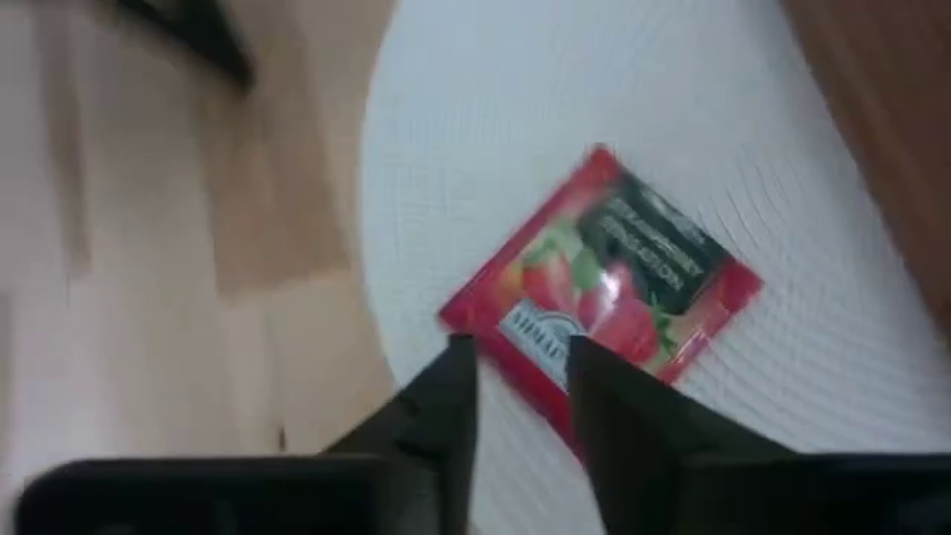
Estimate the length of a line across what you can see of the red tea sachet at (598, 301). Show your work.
True size ≈ 7.5 cm
Endpoints: (516, 389), (681, 214)
Size in the image = √((681 − 516)² + (389 − 214)²) = 241 px
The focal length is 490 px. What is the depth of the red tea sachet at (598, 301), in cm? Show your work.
Depth = focal length × true size ÷ size in the image = 490 × 7.5 ÷ 241 = 15.2 cm
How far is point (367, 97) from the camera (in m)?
0.17
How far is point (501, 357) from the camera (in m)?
0.15
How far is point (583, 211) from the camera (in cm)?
15.5
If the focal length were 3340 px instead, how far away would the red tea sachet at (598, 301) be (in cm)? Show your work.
Depth = focal length × true size ÷ size in the image = 3340 × 7.5 ÷ 241 = 103.9 cm
